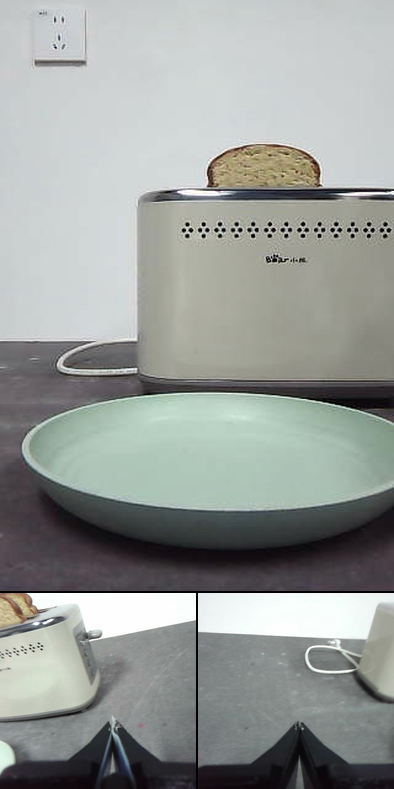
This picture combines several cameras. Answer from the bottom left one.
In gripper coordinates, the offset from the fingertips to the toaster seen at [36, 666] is 4.8 inches to the left, 0.0 inches up and 7.0 inches forward.
